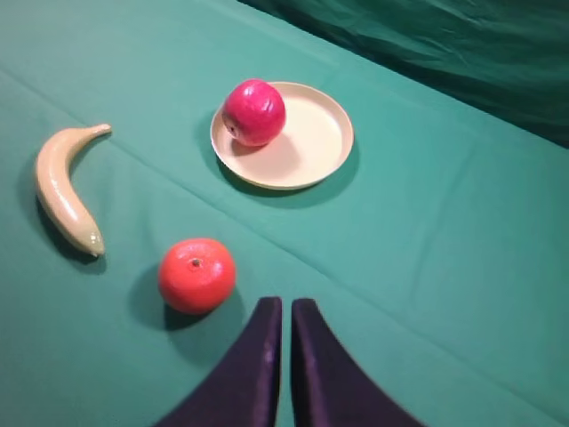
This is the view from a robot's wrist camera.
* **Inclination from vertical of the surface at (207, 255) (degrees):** 75 degrees
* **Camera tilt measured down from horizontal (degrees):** 57 degrees
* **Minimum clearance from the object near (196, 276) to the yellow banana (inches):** 3 inches
